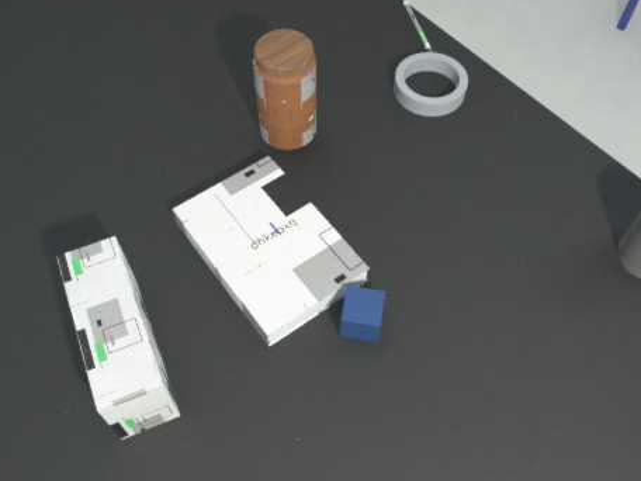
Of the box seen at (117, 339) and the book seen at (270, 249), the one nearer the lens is the box.
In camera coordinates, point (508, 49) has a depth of 203.4 centimeters.
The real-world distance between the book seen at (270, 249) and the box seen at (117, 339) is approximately 20.4 centimeters.
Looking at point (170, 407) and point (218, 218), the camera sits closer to point (170, 407).
